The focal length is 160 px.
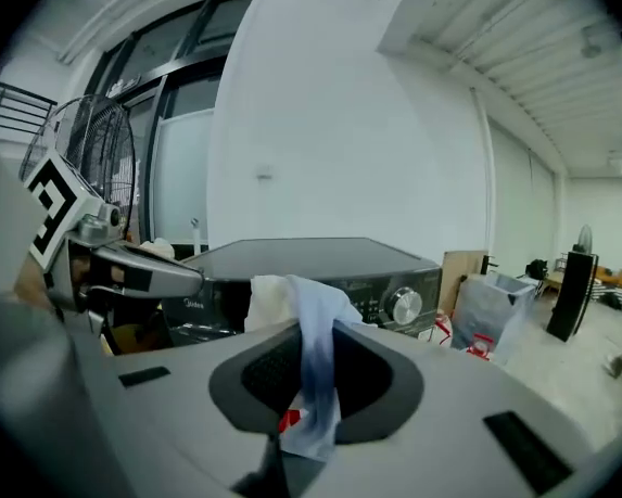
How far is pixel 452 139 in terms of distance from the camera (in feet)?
2.973

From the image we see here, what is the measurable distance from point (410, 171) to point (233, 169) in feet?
3.824

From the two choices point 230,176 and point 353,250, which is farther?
point 230,176

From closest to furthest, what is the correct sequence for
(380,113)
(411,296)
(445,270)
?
(411,296), (380,113), (445,270)

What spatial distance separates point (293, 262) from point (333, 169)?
2.671ft

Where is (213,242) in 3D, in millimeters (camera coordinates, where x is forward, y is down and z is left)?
(961, -37, 616)

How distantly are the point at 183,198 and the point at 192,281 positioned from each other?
61.09 inches

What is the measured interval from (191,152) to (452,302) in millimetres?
2657

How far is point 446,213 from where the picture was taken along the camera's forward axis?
1.018m

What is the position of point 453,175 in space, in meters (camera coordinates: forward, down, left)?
(0.965, -0.580, -1.123)

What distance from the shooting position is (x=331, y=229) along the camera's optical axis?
99.7cm

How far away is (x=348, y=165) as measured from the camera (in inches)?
36.50

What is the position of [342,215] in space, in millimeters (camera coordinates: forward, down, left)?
(984, -208, -193)

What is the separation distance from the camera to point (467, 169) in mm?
960

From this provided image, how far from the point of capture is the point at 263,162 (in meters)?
0.905

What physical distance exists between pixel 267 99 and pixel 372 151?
0.773 meters

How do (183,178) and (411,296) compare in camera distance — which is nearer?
(411,296)

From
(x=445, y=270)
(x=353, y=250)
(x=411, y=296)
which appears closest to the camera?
(x=411, y=296)

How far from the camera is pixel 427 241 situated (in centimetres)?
104.9

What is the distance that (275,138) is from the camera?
34.58 inches

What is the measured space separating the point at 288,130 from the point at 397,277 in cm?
102.8

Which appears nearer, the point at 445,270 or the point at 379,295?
the point at 379,295

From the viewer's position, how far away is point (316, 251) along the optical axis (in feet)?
1.424
